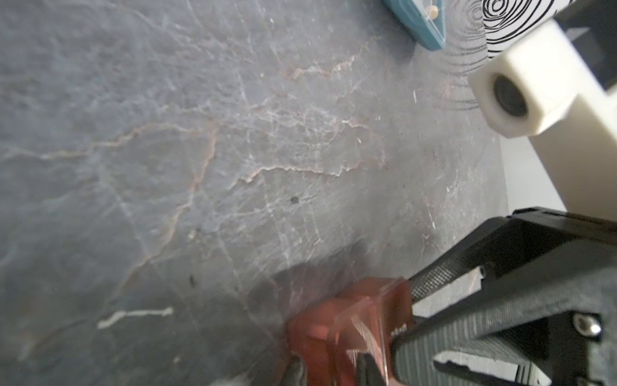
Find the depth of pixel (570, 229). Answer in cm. 10.8
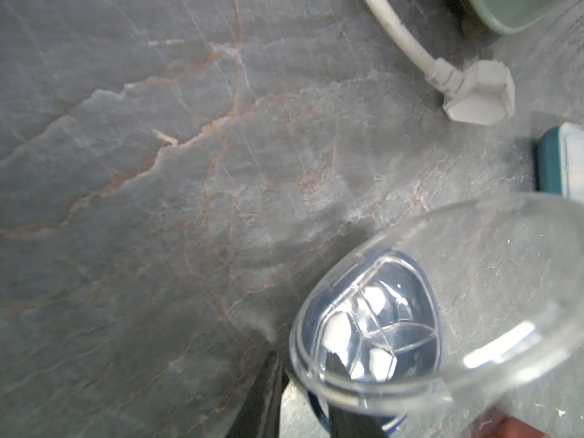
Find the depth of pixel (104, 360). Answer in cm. 7.6
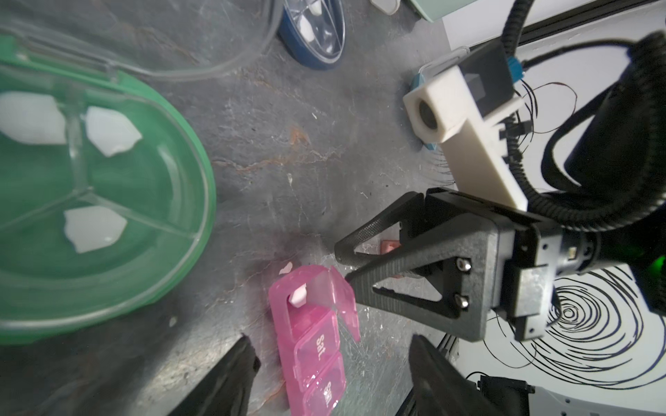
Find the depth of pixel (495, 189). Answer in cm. 13.9
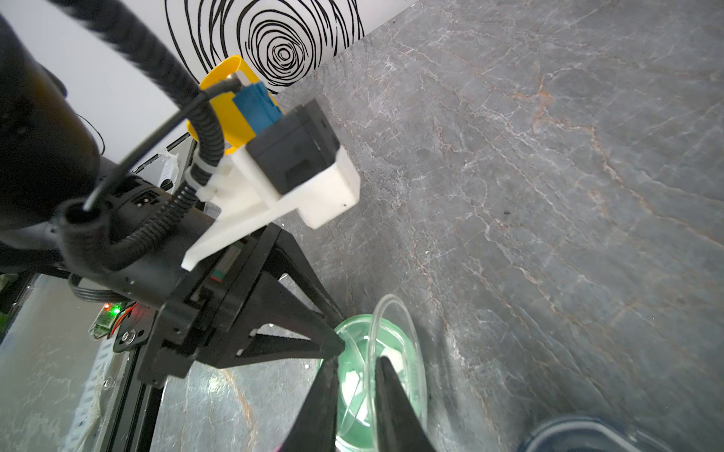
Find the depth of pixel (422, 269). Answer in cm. 19.1
